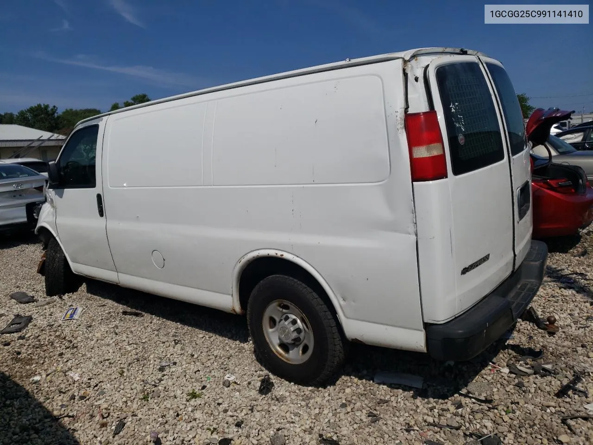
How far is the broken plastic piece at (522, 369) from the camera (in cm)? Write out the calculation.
Endpoints: (507, 366), (533, 373)
Physical span ≈ 20.4 cm
Apparent span = √((533 − 507)² + (373 − 366)²) = 27 px
Focal length ≈ 450 px
Depth = focal length × physical span / apparent span = 450 × 20.4 / 27 = 340.0 cm
